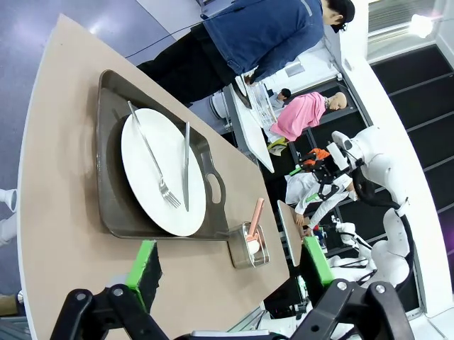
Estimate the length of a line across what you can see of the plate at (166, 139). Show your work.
Real size ≈ 24.7 cm
Edge pixels: (136, 111), (190, 234)
Size in pixels = √((190 - 136)² + (234 - 111)²) = 134 px
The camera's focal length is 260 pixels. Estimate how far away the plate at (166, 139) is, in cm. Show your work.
Depth = focal length · real size / size in pixels = 260 · 24.7 / 134 = 47.9 cm
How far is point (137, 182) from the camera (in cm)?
38.5
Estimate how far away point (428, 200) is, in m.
3.229
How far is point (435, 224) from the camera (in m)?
3.102
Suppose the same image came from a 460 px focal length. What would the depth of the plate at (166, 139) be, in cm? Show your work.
Depth = focal length · real size / size in pixels = 460 · 24.7 / 134 = 84.8 cm
